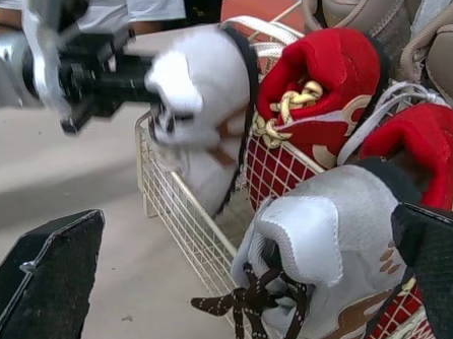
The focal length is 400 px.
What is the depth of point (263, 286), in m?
0.175
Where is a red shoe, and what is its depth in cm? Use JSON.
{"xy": [329, 76], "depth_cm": 22.8}
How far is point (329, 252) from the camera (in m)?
0.151
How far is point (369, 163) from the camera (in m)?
0.172
